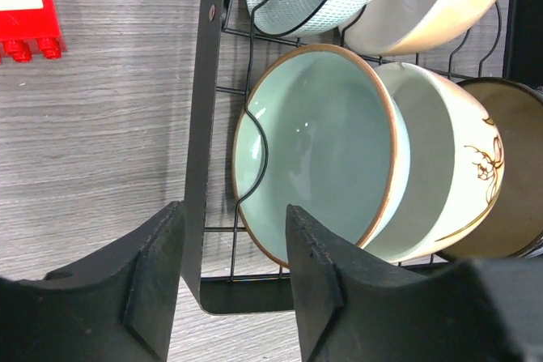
What's the sideways correction so the jaws line up with the dish rack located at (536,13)? Reply in plain English. Answer: In the left-right direction, the dish rack is displaced from the claw by 249 mm right.
How far is the fingertip position from the pale green bowl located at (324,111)? Reply in plain English. Answer: The Euclidean distance from the gripper fingertips to the pale green bowl is 91 mm.
If the gripper moves 100 mm in the direction it points, is it still short of the dish rack, or not? Answer: yes
